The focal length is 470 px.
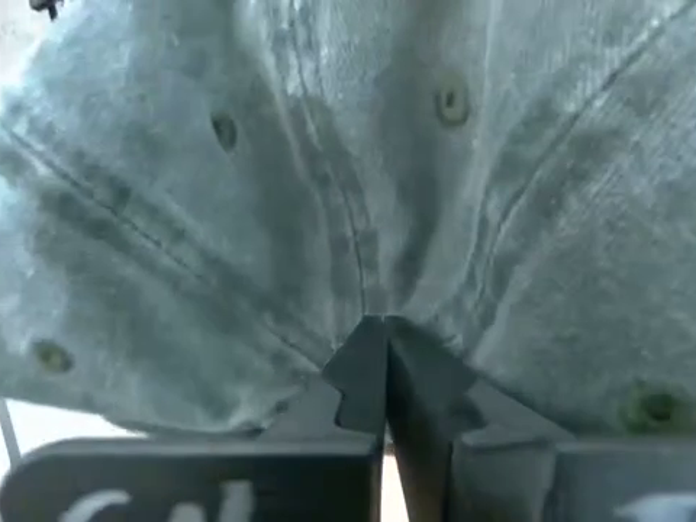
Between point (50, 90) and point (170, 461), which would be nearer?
point (170, 461)

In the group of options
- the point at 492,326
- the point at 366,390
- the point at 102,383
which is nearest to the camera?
the point at 366,390

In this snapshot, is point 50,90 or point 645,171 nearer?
point 645,171

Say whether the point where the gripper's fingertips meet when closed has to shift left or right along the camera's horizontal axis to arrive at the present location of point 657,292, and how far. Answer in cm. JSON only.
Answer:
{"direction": "right", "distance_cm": 4.5}

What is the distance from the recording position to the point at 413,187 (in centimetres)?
10.1

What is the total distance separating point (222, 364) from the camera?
117 mm

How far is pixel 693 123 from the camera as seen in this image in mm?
76

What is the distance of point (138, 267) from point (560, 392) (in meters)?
0.10

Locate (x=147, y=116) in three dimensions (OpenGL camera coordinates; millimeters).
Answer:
(-47, 34, -110)

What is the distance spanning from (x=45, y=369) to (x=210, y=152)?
0.231 feet

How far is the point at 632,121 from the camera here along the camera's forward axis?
0.257ft

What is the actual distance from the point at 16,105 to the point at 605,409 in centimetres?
14.2

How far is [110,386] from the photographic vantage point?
0.12m

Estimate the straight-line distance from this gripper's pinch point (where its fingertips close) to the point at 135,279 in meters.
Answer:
0.07

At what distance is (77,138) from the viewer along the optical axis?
11.0 centimetres

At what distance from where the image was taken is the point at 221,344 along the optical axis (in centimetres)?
11.7

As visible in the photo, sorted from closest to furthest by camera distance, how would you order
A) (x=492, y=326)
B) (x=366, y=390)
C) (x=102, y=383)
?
(x=366, y=390), (x=492, y=326), (x=102, y=383)

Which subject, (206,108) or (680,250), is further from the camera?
(206,108)

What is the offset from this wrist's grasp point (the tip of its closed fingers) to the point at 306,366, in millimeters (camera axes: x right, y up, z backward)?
(-20, -6, -4)

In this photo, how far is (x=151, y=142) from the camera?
111 mm

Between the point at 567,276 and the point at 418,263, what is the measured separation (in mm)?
31

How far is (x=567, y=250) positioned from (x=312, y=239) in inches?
2.16

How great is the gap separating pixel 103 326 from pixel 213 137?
0.179 feet

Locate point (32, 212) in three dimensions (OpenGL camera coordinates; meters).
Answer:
(-0.076, 0.012, -0.113)

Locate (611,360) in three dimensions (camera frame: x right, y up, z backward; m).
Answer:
(0.049, -0.019, -0.088)

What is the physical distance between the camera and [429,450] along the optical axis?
0.213 ft
